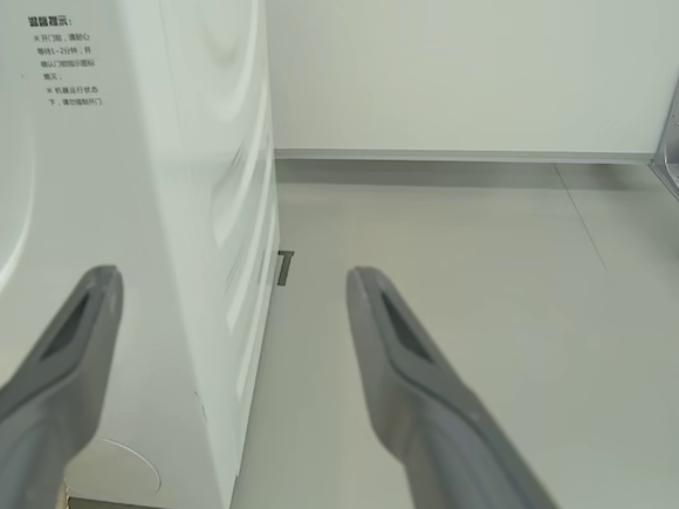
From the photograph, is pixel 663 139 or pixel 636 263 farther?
pixel 663 139

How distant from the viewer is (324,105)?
3.198 ft

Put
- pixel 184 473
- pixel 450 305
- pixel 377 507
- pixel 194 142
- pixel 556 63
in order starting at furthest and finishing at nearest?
pixel 556 63
pixel 450 305
pixel 377 507
pixel 184 473
pixel 194 142

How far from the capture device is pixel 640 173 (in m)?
1.099

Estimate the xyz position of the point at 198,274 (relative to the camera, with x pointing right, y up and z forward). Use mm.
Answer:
(-97, -13, 378)

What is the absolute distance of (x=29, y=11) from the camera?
0.802 feet

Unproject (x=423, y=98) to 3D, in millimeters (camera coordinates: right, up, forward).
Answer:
(122, 247, 969)

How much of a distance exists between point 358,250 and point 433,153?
0.763 feet

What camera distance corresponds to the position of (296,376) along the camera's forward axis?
2.262 ft

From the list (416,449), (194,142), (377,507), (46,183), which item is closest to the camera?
(416,449)

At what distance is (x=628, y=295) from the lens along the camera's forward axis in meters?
0.828

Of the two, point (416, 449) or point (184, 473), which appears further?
point (184, 473)

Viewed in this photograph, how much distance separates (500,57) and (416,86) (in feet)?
0.405

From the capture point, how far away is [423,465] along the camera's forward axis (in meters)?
0.080

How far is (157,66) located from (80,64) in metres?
0.044

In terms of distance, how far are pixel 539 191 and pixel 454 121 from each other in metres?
0.195

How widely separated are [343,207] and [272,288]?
10.13 inches

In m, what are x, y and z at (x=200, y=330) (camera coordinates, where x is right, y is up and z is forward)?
(-0.097, -0.052, 0.386)

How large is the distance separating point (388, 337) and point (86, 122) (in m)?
0.239

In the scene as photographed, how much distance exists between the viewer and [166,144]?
0.307 metres

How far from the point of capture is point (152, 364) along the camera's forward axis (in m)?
0.379

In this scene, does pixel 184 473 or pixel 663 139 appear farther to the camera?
pixel 663 139

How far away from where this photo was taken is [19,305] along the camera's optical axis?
34.5cm
